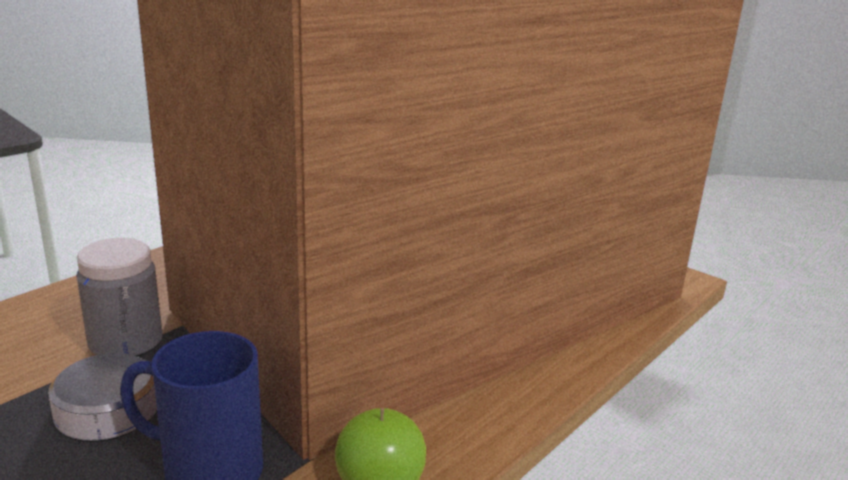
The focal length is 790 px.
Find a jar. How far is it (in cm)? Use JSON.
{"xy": [119, 296], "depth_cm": 72.2}
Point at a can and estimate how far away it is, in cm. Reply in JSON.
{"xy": [98, 398], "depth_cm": 64.4}
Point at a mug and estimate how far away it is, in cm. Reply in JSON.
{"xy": [203, 415], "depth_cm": 56.0}
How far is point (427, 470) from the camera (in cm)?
64.0
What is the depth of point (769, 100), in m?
3.106
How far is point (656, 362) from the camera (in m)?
1.963
